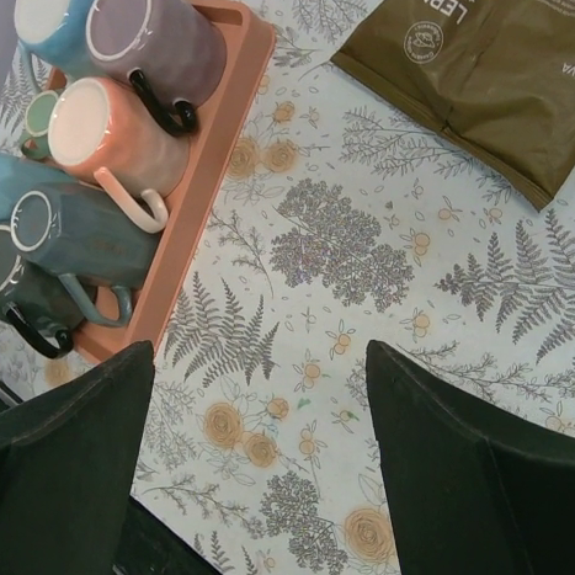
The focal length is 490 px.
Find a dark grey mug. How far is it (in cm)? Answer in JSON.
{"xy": [69, 228], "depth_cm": 35.9}
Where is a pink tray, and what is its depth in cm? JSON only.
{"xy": [250, 37], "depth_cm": 40.4}
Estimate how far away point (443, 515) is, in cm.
8.5
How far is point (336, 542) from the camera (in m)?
0.37
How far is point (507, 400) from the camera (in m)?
0.32
